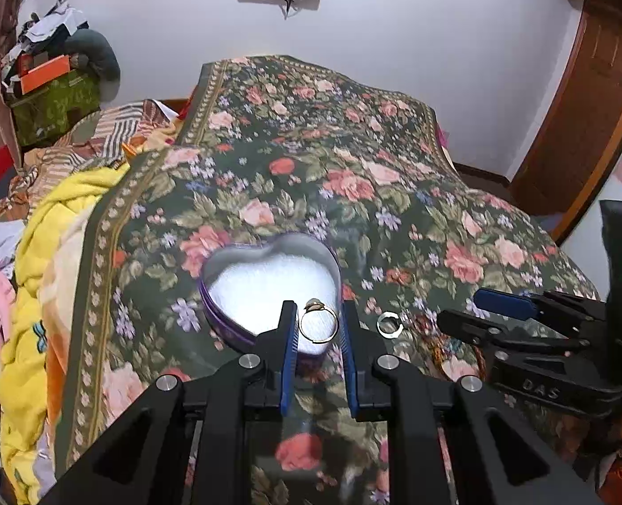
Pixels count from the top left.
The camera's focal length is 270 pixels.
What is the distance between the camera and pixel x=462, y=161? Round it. 181 centimetres.
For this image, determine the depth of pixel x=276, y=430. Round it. 14 centimetres or so.
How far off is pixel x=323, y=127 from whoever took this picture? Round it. Its depth is about 54 centimetres.
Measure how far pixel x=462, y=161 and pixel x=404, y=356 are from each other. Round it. Straight line: 211 centimetres.
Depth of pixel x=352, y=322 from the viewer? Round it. It's 10 centimetres away.
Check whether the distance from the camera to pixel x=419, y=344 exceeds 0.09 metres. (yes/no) yes
